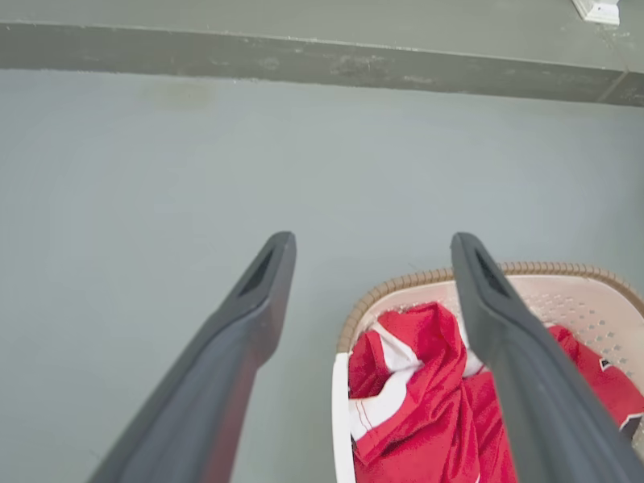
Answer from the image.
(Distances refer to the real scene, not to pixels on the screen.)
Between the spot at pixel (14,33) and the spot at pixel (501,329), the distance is 26.8 inches.
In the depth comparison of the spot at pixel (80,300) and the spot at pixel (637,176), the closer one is the spot at pixel (80,300).
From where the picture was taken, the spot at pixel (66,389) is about 15.8 inches away.
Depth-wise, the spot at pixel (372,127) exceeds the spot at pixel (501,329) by 19.3 inches.
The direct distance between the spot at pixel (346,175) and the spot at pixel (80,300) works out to 13.3 inches.
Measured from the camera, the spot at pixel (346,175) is 20.7 inches away.
